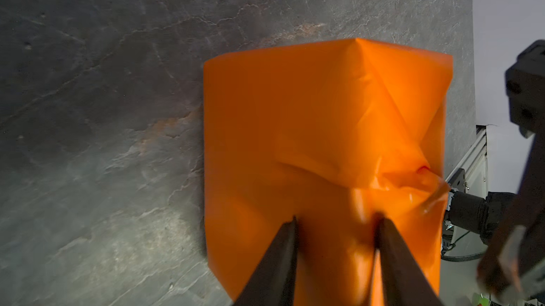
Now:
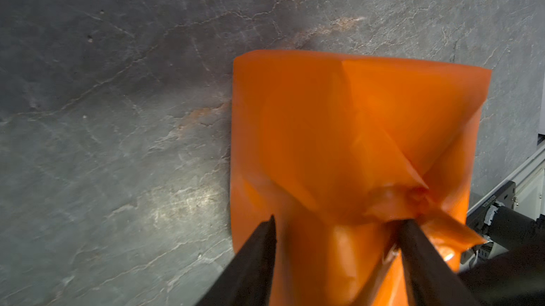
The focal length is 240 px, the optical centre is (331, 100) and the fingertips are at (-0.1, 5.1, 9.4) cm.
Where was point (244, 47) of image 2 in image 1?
[210, 53]
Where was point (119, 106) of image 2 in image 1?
[67, 121]
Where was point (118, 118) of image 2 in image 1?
[65, 135]
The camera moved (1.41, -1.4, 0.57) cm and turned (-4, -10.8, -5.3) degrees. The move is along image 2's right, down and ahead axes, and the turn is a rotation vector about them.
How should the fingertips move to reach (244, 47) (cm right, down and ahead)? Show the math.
Same point in image 1: (210, 53)
Lens distortion: small
Without the rotation = (210, 53) rotated by (4, 10.8, 5.3) degrees = (266, 31)
Parallax in x = 266 − 244 = 22 px
Pixels from centre = 266 − 331 = -65 px
Depth = (focal length × move right − pixels from centre × move ahead) ÷ parallax = (240 × 1.41 − (-65) × 0.57) ÷ 22 = (338.4 − (-37.05)) ÷ 22 = 375.45 ÷ 22 = 17.1 cm
Right of the camera ≈ -6.2 cm
Down from the camera ≈ -3.5 cm
Offset = (right, down, depth) − fingertips = (-6.2, -3.5, 17.1) − (-0.1, 5.1, 9.4) = (-6.1, -8.6, 7.7) cm
Would closing now pinch that exact spot? no
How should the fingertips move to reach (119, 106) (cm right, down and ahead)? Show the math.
Same point in image 1: (67, 121)
Lens distortion: small
Without the rotation = (67, 121) rotated by (4, 10.8, 5.3) degrees = (151, 83)
Parallax in x = 151 − 119 = 32 px
Pixels from centre = 151 − 331 = -180 px
Depth = (focal length × move right − pixels from centre × move ahead) ÷ parallax = (240 × 1.41 − (-180) × 0.57) ÷ 32 = (338.4 − (-102.6)) ÷ 32 = 441 ÷ 32 = 13.8 cm
Right of the camera = (x − centre x) × depth ÷ focal length = (119 − 331) × 13.8 ÷ 240 = -12.2 cm
Down from the camera = (y − centre y) × depth ÷ focal length = (106 − 100) × 13.8 ÷ 240 = 0.3 cm
Offset = (right, down, depth) − fingertips = (-12.2, 0.3, 13.8) − (-0.1, 5.1, 9.4) = (-12.1, -4.8, 4.4) cm
Would closing now pinch that exact spot? no
